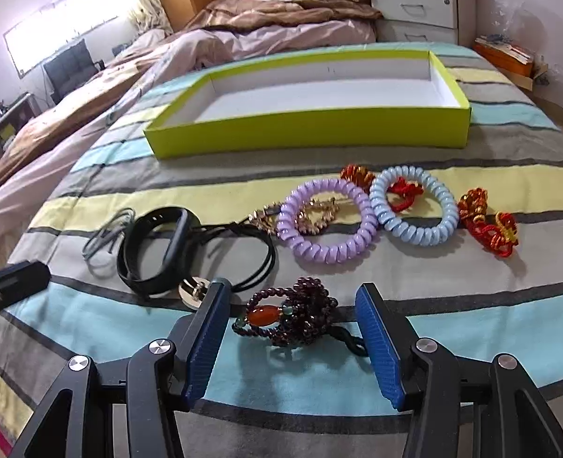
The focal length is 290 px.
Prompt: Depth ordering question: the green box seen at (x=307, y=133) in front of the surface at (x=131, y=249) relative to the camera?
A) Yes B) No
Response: B

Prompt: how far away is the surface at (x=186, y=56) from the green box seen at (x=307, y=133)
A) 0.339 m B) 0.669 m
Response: B

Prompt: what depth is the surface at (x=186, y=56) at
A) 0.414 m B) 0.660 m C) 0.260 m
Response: B

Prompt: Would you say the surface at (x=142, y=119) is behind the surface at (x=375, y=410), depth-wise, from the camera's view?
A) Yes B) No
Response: A

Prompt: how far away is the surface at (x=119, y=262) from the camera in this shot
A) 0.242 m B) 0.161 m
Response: B

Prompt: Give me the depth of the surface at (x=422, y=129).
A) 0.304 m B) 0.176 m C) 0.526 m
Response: B

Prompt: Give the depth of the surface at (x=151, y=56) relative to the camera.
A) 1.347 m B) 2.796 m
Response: A

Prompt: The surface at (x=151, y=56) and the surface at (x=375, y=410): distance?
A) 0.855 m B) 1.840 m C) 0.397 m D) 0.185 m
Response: B

